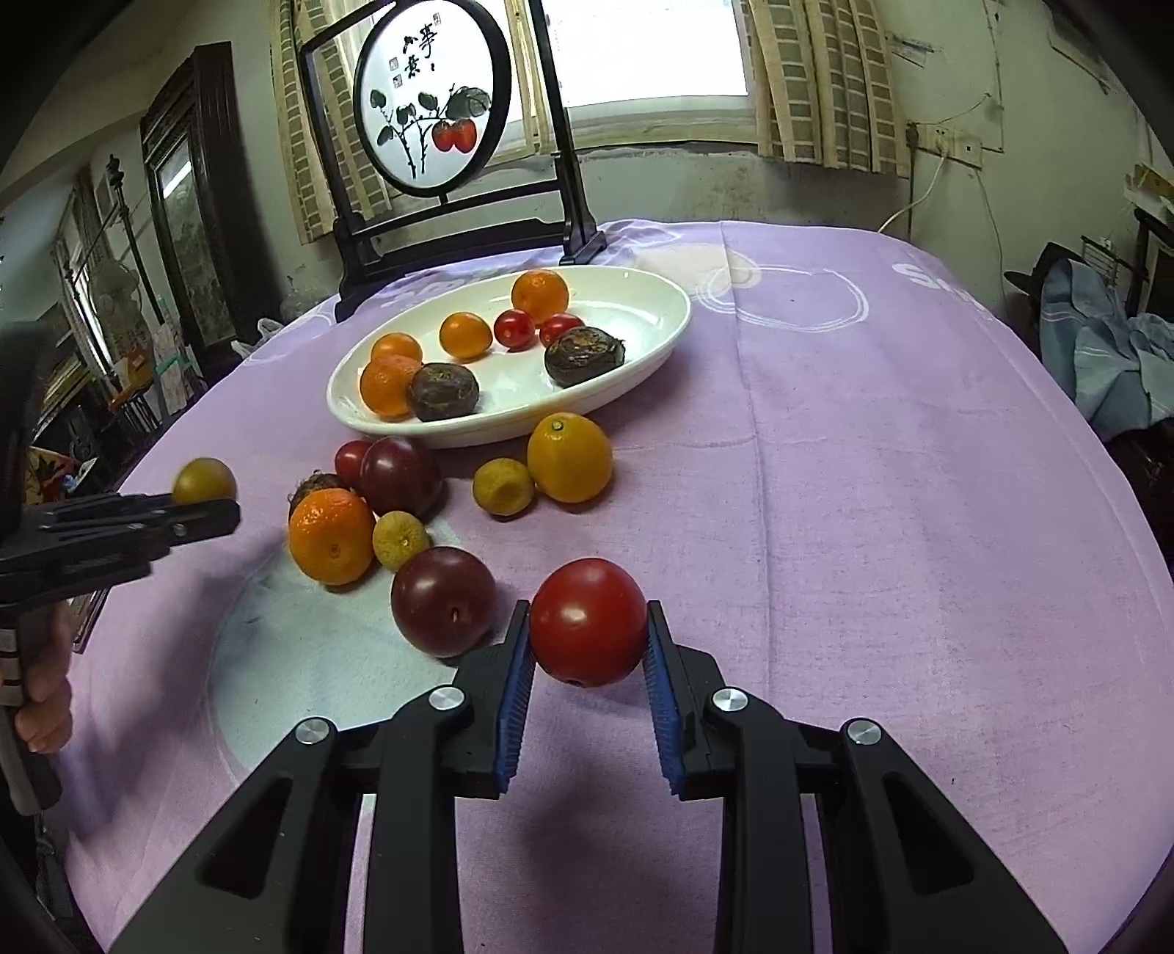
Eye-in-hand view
Is it correct to say that the yellow orange @ (569, 457) sits farther from the camera than the red tomato @ (588, 621)?

yes

Turn the image a quarter turn anticlockwise: which of the yellow orange @ (569, 457) or the red tomato @ (588, 621) is then nearer the right-hand edge?

the red tomato

Sorting by position in the frame with the lowest in the image listed first, which of the red tomato @ (588, 621) or the yellow orange @ (569, 457) comes first?

the red tomato

